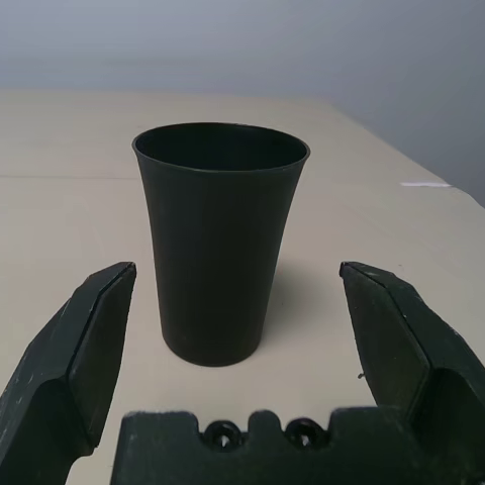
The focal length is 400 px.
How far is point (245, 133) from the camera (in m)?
0.23
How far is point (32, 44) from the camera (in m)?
0.98
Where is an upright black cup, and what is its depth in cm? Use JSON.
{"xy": [220, 243], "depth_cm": 18.2}
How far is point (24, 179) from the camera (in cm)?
46.4
